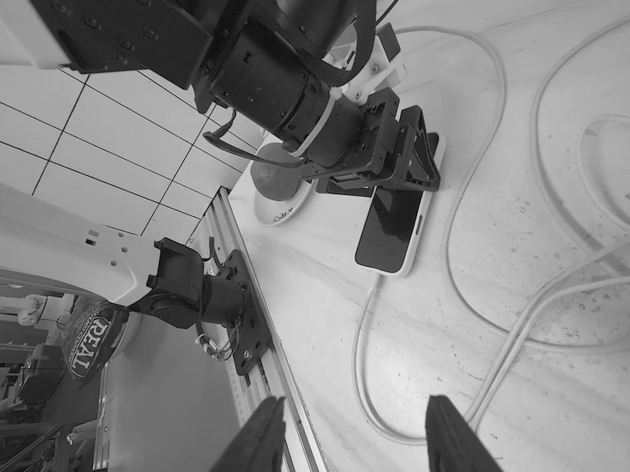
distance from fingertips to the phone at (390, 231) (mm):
231
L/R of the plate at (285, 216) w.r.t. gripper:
left
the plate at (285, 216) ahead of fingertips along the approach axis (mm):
358
